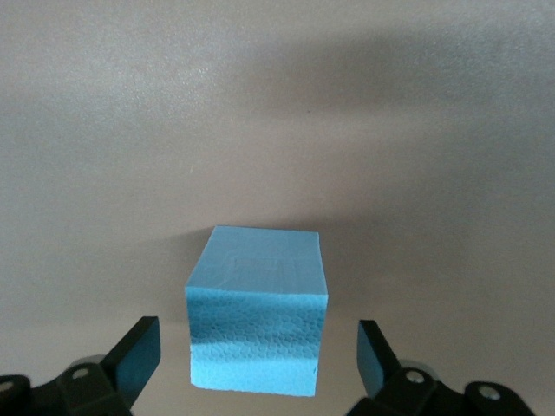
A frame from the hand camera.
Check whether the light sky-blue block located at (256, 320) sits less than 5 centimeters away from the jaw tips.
yes
